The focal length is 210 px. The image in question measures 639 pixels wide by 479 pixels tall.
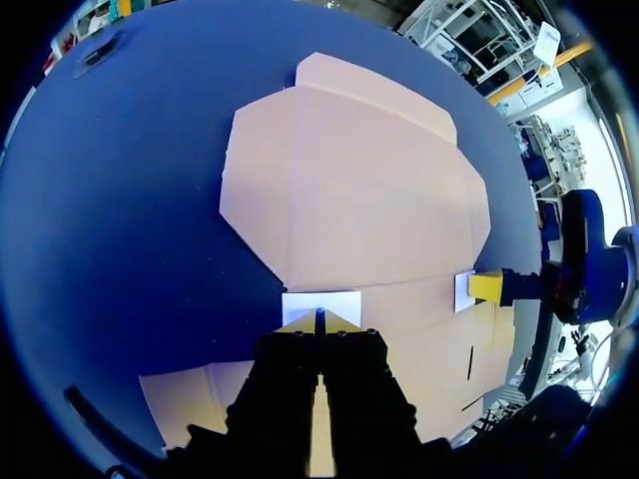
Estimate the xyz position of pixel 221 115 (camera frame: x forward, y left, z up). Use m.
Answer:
(0.108, 0.064, 0.076)

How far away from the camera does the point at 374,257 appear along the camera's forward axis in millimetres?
126

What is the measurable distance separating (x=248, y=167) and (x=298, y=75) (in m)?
0.09

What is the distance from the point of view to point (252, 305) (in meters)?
0.10

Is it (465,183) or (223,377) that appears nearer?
(223,377)

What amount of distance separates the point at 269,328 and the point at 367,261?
6.9 cm

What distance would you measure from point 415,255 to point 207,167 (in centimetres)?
14.6

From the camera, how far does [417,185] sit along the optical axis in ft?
0.49

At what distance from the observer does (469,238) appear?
0.17m

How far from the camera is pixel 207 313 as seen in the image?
0.09m

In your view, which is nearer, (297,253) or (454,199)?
(297,253)

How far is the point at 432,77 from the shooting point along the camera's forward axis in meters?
0.22

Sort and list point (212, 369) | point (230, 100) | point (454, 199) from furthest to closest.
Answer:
point (454, 199), point (230, 100), point (212, 369)

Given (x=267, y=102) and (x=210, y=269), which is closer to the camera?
(x=210, y=269)

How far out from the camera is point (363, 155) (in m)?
0.14

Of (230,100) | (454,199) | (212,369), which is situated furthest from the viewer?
(454,199)

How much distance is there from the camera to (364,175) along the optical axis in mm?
133

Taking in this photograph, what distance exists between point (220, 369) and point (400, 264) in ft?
0.42

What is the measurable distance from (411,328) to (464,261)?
85 millimetres

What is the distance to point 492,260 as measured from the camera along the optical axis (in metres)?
0.19

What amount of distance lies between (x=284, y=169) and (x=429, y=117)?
17.6 centimetres

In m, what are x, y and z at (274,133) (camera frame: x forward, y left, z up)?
(0.115, 0.028, 0.061)

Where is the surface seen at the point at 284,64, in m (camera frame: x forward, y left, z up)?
(0.131, 0.031, 0.141)
